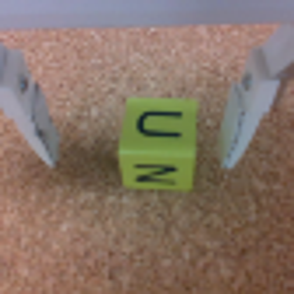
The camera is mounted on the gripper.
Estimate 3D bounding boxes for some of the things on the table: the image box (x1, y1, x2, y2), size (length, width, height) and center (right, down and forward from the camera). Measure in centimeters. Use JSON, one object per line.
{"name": "green letter cube", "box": [119, 98, 200, 192], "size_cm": [3.5, 3.5, 3.5], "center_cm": [0.6, 0.0, 18.7]}

